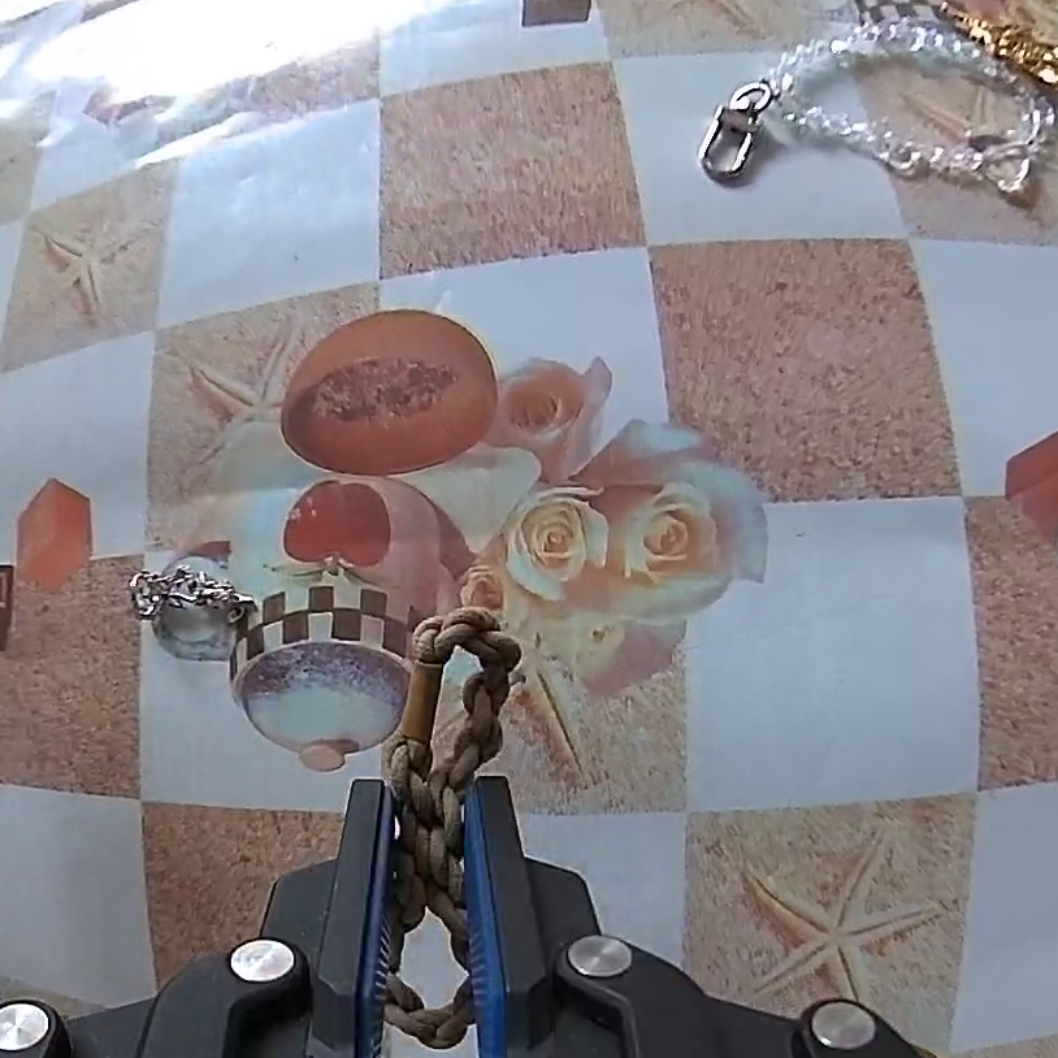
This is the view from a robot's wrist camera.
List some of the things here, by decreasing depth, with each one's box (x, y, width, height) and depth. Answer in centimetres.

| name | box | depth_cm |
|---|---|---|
| silver chain bracelet | [130, 564, 127, 96] | 19.6 |
| silver chain bracelet | [699, 19, 356, 179] | 14.3 |

